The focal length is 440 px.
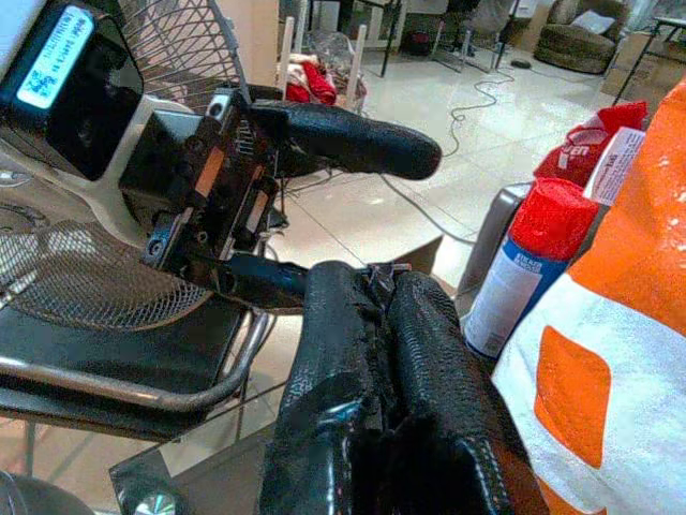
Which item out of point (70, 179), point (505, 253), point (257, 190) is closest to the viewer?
point (70, 179)

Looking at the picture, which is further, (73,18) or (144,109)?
(144,109)

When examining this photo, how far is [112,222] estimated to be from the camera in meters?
0.157

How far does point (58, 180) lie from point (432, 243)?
3.036 feet

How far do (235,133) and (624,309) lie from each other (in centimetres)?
20.5

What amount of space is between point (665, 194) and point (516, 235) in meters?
0.186

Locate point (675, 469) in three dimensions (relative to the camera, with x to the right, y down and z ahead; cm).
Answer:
(15.2, 9.8, 19.6)

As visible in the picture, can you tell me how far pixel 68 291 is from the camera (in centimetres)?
51.1

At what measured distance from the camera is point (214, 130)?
0.154 m

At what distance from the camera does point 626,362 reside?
214 millimetres

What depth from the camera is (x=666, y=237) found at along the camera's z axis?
20.2 cm

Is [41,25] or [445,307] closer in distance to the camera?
[445,307]

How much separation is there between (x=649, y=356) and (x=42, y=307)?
1.872 ft

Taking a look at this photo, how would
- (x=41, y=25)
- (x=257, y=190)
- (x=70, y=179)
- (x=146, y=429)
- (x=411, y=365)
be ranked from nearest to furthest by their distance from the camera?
(x=411, y=365) → (x=41, y=25) → (x=70, y=179) → (x=257, y=190) → (x=146, y=429)

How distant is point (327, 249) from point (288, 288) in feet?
4.367

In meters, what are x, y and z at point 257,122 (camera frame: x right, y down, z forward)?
(-0.033, -0.051, 0.169)

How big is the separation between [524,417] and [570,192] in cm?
20.7

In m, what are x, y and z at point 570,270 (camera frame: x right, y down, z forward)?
(0.140, 0.011, 0.262)

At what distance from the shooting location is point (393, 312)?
0.076 metres

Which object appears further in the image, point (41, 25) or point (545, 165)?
point (545, 165)

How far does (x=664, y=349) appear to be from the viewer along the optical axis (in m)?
0.199

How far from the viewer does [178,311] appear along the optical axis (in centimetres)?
49.7

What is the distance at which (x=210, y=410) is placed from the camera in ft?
1.825
